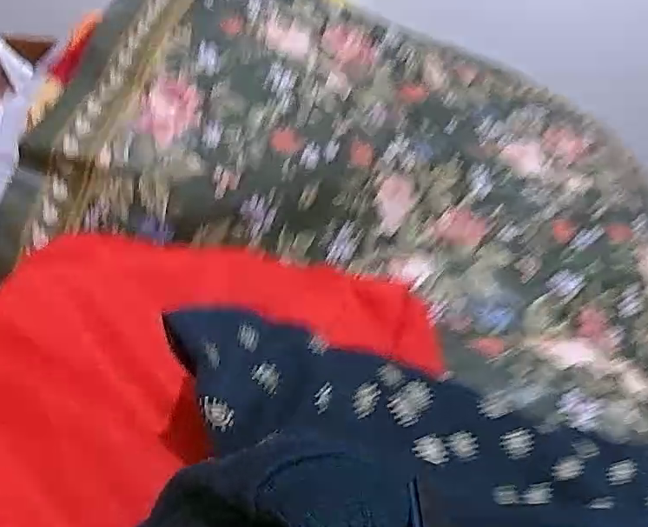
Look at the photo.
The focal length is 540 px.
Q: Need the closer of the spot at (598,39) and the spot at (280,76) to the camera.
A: the spot at (280,76)
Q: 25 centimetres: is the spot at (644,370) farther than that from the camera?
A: yes
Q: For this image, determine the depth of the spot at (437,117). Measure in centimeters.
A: approx. 49.6 centimetres
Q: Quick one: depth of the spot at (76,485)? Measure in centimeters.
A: approx. 17.9 centimetres
